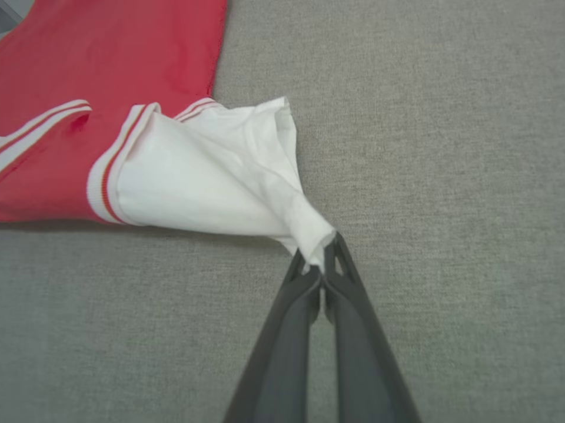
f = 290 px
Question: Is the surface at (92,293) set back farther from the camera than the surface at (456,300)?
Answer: Yes.

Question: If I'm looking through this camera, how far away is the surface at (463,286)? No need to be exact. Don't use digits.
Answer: One hundred nineteen millimetres.

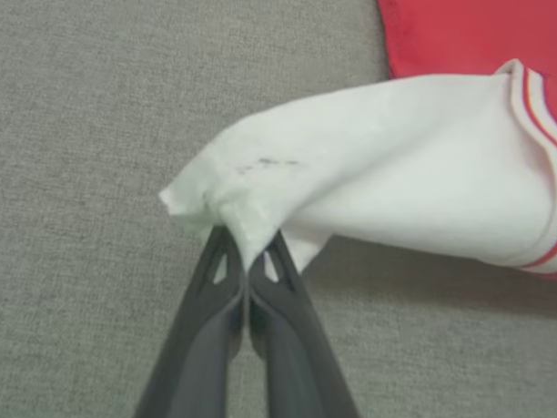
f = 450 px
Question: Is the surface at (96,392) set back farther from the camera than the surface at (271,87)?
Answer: No.

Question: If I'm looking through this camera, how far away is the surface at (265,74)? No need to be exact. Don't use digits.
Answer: Two hundred eleven millimetres.

